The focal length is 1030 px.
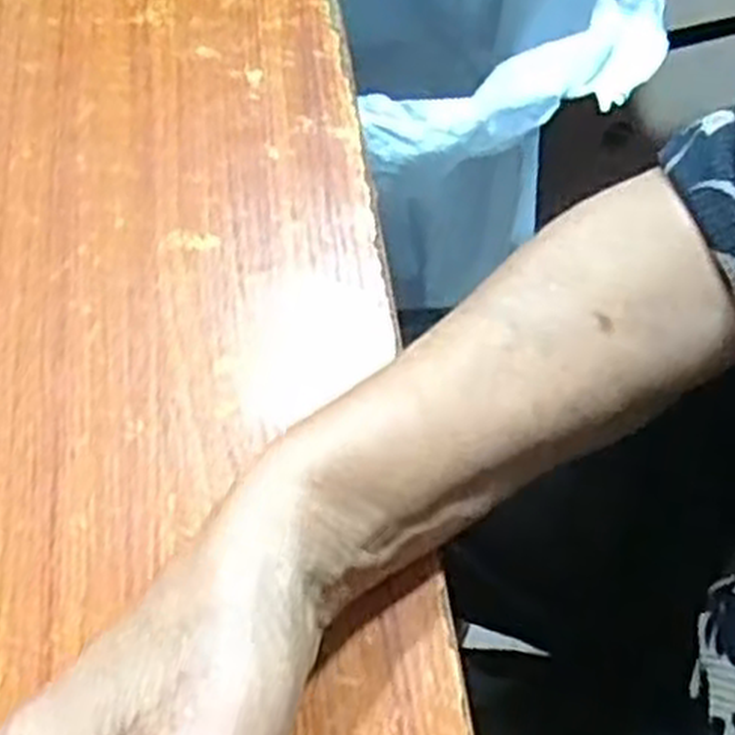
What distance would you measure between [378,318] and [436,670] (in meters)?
0.124

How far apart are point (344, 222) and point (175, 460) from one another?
114 millimetres

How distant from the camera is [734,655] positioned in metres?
0.357

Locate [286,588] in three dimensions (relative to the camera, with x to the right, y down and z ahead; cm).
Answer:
(-2.0, 5.4, 26.6)

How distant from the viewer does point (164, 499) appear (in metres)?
0.352

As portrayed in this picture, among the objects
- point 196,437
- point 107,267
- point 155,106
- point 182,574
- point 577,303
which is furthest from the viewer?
point 155,106

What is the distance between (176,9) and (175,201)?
0.114 meters

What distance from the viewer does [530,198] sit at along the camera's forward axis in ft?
2.625

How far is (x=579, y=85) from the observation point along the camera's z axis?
0.637m

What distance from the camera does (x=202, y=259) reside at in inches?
15.67

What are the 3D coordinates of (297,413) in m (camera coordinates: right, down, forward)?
(-0.024, 0.015, 0.366)

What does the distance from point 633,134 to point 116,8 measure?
78.4 cm

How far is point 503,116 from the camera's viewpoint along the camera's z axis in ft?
1.933

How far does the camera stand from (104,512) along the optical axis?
0.350 meters

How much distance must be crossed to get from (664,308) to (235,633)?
0.553ft

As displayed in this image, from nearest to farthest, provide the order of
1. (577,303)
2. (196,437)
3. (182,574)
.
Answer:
(182,574)
(577,303)
(196,437)

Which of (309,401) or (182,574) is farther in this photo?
(309,401)

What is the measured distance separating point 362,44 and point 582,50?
246 millimetres

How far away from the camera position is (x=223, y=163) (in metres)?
0.420

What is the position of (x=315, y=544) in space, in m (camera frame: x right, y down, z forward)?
(-0.014, 0.046, 0.280)

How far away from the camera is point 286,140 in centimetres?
42.5

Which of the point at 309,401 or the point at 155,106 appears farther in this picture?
the point at 155,106

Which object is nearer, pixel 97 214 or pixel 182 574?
pixel 182 574
